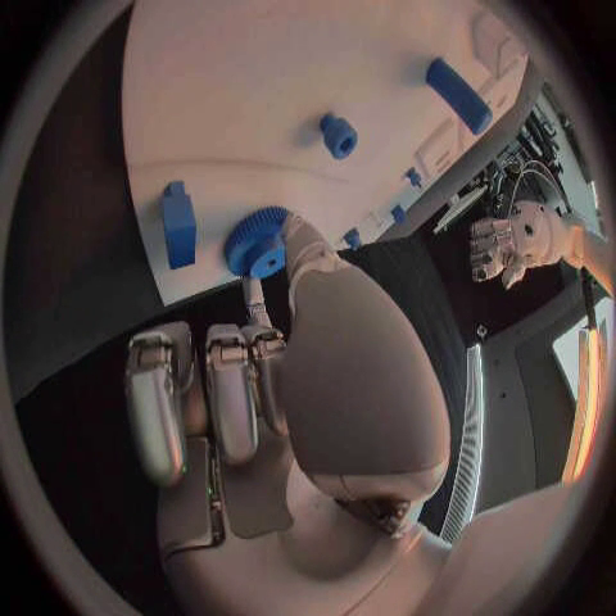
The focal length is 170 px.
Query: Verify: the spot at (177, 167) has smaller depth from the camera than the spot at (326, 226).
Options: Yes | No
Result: Yes
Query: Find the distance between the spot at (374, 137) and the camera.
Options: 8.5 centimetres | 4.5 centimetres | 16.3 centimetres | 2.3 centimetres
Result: 8.5 centimetres
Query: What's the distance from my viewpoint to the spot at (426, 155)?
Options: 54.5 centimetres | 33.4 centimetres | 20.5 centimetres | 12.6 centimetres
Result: 12.6 centimetres
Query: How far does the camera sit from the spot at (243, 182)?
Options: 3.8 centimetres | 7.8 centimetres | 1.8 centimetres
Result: 7.8 centimetres
